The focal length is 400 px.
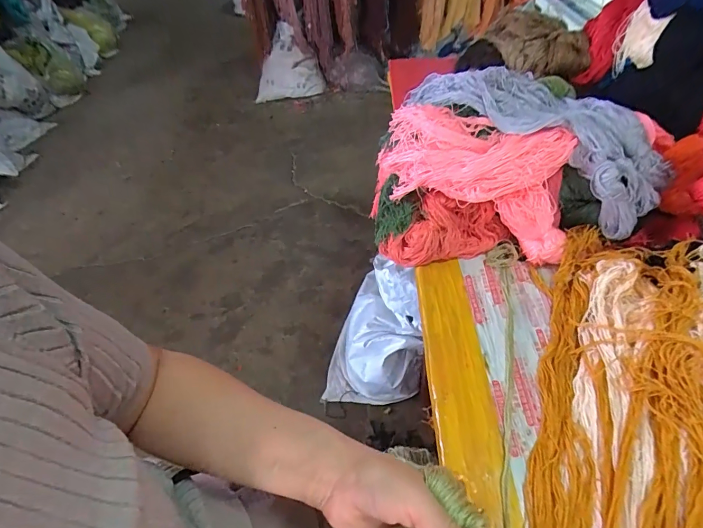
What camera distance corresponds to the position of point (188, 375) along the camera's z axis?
378mm

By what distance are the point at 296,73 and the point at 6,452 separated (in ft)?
7.88

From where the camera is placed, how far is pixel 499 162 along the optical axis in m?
0.53

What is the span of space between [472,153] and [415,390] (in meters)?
0.70

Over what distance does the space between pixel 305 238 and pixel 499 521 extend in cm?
129.5

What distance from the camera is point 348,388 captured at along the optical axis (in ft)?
3.63

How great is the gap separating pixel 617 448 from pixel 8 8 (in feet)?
9.76

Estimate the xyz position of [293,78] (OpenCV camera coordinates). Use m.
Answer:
(-0.325, -1.040, 2.232)

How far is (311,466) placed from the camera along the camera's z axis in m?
0.30

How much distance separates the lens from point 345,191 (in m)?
1.71

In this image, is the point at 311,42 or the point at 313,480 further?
the point at 311,42

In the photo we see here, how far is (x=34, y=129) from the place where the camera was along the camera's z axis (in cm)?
208.4

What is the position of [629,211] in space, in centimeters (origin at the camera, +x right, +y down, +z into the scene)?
(36.2, -6.8, 51.7)

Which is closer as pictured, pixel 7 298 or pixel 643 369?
pixel 7 298

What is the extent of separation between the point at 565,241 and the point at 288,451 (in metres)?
0.44

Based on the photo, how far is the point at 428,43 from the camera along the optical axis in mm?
2356

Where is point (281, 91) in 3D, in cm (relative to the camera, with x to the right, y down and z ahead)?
(-41.7, -103.3, 238.6)

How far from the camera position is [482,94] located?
1.860 feet

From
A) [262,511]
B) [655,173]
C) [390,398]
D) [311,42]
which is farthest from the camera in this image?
[311,42]

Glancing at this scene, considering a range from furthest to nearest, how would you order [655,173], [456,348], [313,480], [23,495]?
[655,173] > [456,348] > [313,480] > [23,495]

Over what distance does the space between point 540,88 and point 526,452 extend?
49.8 cm

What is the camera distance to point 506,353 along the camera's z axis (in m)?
0.47
